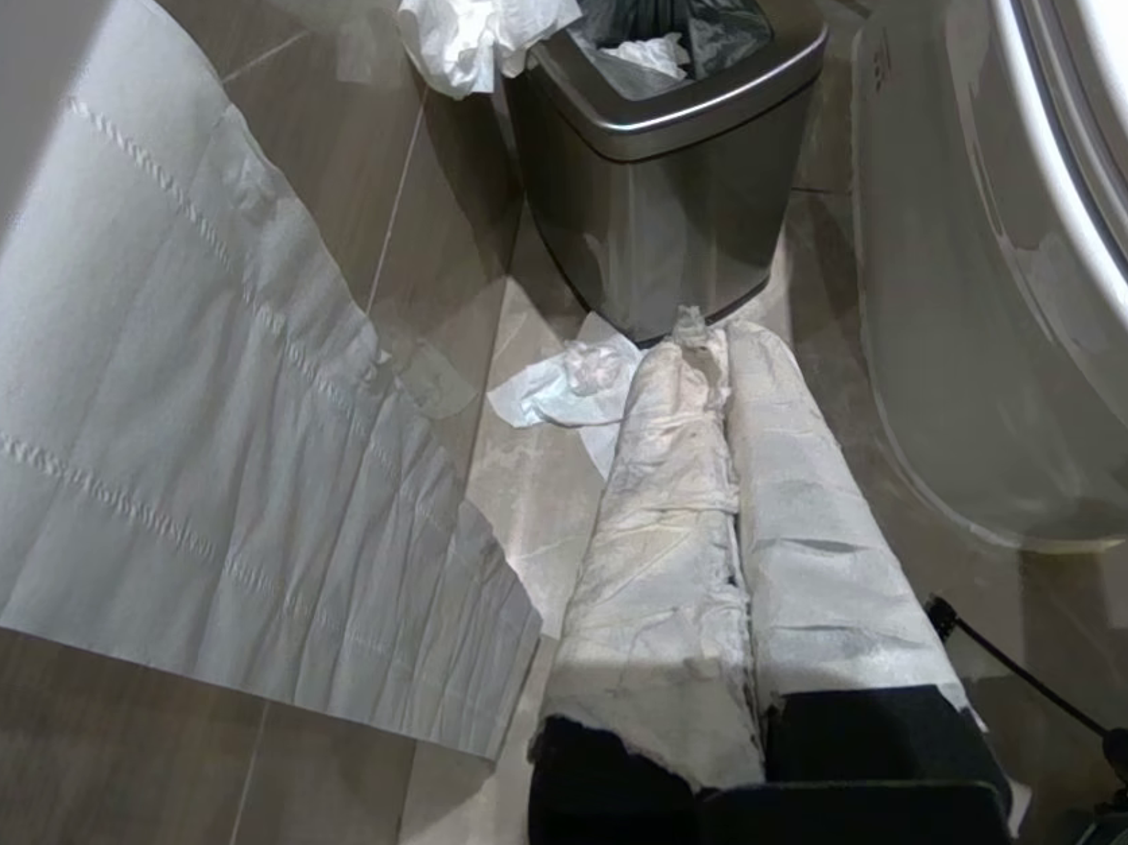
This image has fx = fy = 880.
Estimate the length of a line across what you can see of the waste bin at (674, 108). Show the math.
True size ≈ 21.4 cm
Edge pixels: (515, 132), (811, 89)
Size in pixels = √((811 − 515)² + (132 − 89)²) = 299 px
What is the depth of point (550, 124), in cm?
57.3
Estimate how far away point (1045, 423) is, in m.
0.497
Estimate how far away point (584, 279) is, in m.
0.737
